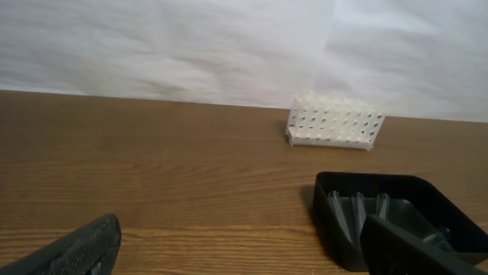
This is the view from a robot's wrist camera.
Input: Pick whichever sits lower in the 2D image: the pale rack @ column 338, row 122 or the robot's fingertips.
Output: the robot's fingertips
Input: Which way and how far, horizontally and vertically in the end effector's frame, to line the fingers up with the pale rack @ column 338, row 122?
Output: right: 18.4 centimetres, down: 11.4 centimetres
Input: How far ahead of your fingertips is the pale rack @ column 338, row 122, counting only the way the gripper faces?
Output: 38.4 centimetres
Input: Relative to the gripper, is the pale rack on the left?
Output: no
